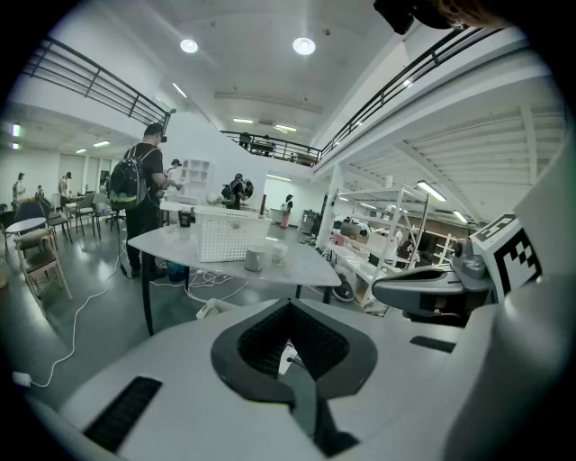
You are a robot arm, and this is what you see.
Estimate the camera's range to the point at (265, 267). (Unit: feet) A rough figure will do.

roughly 2ft

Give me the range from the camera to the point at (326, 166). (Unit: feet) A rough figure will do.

roughly 13ft

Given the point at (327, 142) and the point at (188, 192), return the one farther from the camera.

the point at (327, 142)

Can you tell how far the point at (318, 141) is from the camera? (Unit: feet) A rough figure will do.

roughly 16ft

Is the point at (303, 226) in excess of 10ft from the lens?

yes

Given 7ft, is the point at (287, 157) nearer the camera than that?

no

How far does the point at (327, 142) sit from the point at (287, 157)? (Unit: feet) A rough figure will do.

roughly 6ft

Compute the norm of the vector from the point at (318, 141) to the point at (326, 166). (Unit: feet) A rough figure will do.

roughly 6ft

